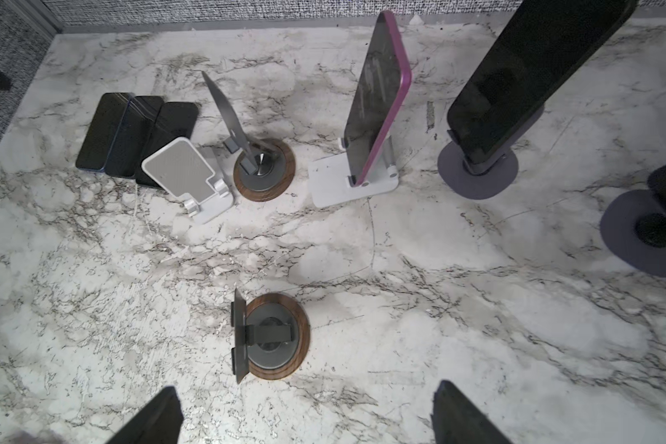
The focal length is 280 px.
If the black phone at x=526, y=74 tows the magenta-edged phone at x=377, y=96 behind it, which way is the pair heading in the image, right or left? right
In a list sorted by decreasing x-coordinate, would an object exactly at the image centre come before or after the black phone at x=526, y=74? after
